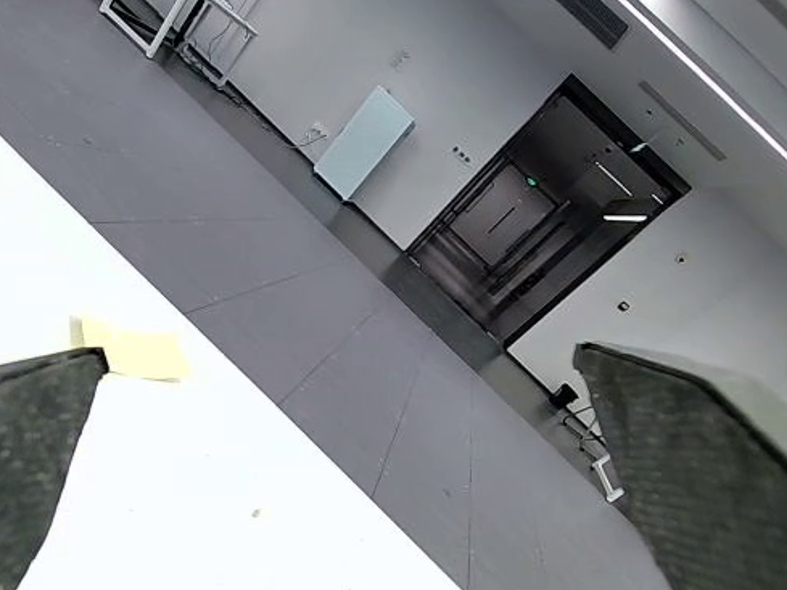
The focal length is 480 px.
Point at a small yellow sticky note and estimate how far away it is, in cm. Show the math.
Position in the image: (144, 356)
Opposite edges: (72, 339), (187, 363)
Size in the image = √((187 − 72)² + (363 − 339)²) = 117 px
Real size ≈ 8.7 cm
Depth = focal length × real size / size in the image = 480 × 8.7 / 117 = 35.7 cm
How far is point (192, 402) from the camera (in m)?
0.38
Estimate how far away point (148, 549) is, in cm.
27.6
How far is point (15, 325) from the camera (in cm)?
32.1
